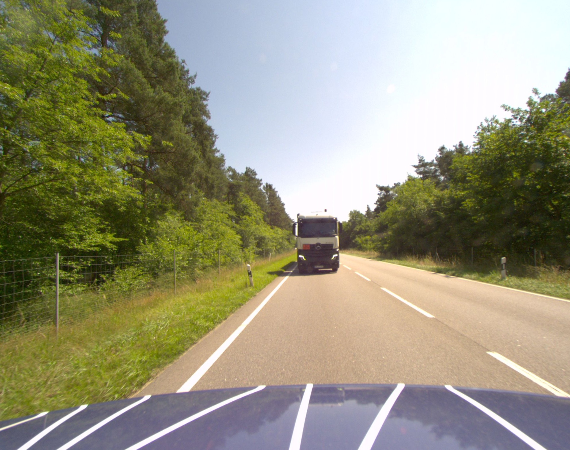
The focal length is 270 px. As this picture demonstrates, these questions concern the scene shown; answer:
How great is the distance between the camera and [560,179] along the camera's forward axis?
1261 centimetres

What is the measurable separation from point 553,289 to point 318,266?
10.9 m

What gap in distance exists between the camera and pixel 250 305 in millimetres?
7990

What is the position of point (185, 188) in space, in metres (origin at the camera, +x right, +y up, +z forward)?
(-6.30, 2.23, 18.33)

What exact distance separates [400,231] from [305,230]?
20060mm

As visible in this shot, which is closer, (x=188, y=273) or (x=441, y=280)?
(x=441, y=280)

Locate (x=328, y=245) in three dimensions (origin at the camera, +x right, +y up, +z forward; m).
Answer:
(2.77, -1.31, 16.47)

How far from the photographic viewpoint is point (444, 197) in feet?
88.4

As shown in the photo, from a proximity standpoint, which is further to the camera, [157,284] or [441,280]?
[157,284]

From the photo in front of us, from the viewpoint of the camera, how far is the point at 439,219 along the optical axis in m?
25.0

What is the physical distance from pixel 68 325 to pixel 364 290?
349 inches

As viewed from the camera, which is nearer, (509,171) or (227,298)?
(227,298)

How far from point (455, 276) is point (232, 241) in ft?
77.2

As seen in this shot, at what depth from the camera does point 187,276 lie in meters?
15.5

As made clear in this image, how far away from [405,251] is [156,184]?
29.2 meters

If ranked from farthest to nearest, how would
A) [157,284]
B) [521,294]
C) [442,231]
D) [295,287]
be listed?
[442,231]
[157,284]
[295,287]
[521,294]

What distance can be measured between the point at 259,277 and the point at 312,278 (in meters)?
2.78

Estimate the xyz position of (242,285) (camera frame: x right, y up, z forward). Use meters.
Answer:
(-1.72, -2.56, 11.35)

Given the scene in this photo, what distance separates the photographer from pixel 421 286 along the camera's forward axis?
32.3ft

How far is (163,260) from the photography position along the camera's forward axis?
15.3 meters

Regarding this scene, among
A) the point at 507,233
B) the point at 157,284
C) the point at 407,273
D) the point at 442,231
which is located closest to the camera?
the point at 157,284

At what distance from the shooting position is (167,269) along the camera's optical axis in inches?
582

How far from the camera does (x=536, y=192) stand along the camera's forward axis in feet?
41.8
